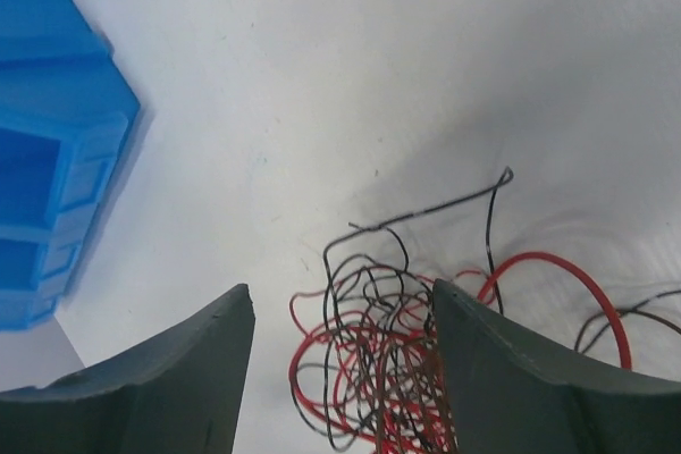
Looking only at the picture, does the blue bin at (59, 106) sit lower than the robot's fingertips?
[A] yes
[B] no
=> [B]
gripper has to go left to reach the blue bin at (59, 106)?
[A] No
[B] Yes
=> [B]
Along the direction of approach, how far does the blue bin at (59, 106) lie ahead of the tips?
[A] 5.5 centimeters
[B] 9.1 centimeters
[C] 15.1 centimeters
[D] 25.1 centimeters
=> [C]
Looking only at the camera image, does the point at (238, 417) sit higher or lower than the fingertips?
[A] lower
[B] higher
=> [A]
